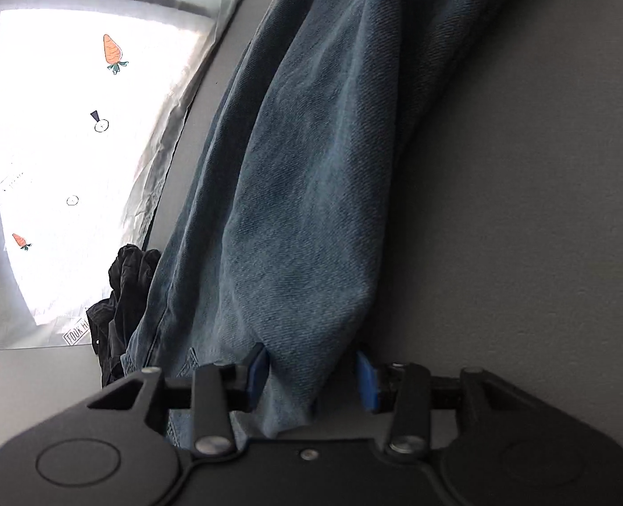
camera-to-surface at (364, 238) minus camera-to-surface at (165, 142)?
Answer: -423 mm
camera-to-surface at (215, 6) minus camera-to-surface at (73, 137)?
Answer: -74 mm
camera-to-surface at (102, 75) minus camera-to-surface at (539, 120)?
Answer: 273 mm
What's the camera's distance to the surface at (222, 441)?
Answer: 57 mm
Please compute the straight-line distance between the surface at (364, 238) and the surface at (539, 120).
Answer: 80 mm
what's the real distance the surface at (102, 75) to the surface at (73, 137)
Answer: 124 mm
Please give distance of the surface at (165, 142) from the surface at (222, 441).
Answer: 581 mm
